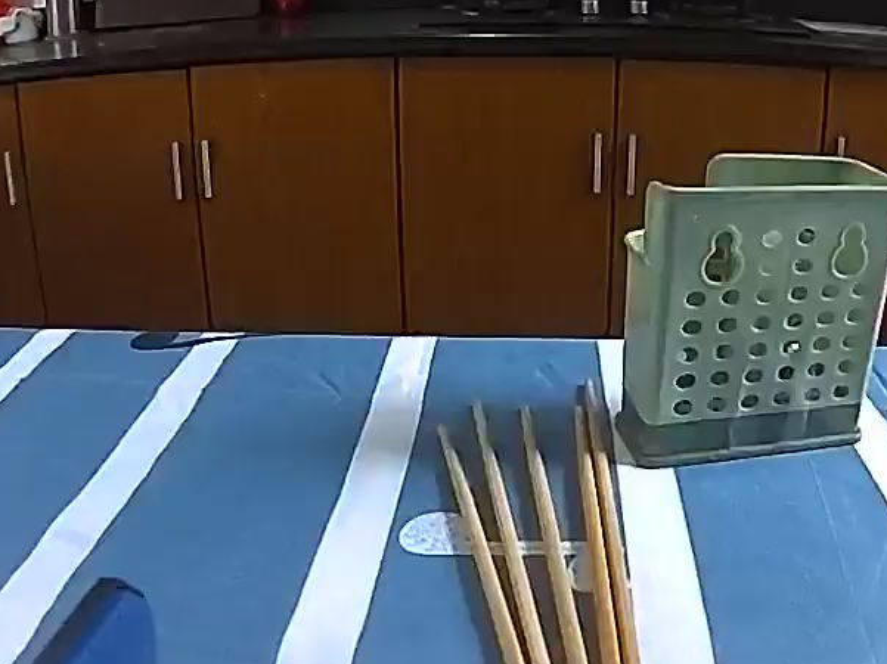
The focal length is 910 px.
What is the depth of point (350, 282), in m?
1.65
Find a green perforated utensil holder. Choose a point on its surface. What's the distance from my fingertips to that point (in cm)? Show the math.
Where the fingertips would meet: pixel (538, 573), depth ~ 13.1 cm
Green perforated utensil holder: pixel (757, 312), depth ~ 42.8 cm
Forward = object depth - fingertip depth = 42.8 - 13.1 = 29.7 cm
Right of the fingertips ~ 10.5 cm
Down from the fingertips ~ -4.7 cm
Straight-line distance = sqrt(forward**2 + right**2 + down**2) = sqrt(29.7**2 + 10.5**2 + (-4.7)**2) = 31.9 cm
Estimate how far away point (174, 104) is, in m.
1.51
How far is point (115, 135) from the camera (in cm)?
153.1
